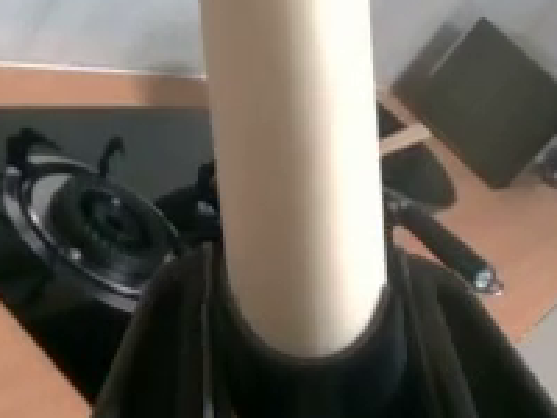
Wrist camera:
The depth of point x=62, y=358 is 65.1 centimetres.
Between point x=148, y=4 and point x=410, y=43, the one more in the foreground is point x=148, y=4.
The z-distance from the camera to point x=408, y=32 is 160.2 centimetres.
